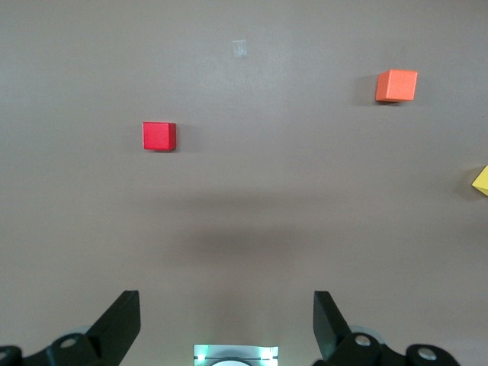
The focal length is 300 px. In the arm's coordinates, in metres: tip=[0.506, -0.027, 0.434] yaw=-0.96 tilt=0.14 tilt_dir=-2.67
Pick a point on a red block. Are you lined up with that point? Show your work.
Red block: pixel (158, 133)
Spot straight below the gripper: (245, 166)
Gap right in the image ~ -0.155 m
Gap up in the image ~ 0.071 m
Image right, in the arm's axes = (cos(yaw), sin(yaw)) = (cos(-0.96), sin(-0.96)) = (0.574, -0.819)
Image up, in the arm's axes = (-sin(yaw), cos(yaw)) = (0.819, 0.574)
Move = gap right * image right + gap up * image up = -0.155 * (0.574, -0.819) + 0.071 * (0.819, 0.574) = (-0.031, 0.168) m
Goal = tip + move = (0.506, -0.027) + (-0.031, 0.168) = (0.475, 0.141) m
Length of the move = sqrt((-0.031)**2 + 0.168**2) = 0.171 m
Lined up (within 0.02 m)? 0.171 >= 0.02, so no
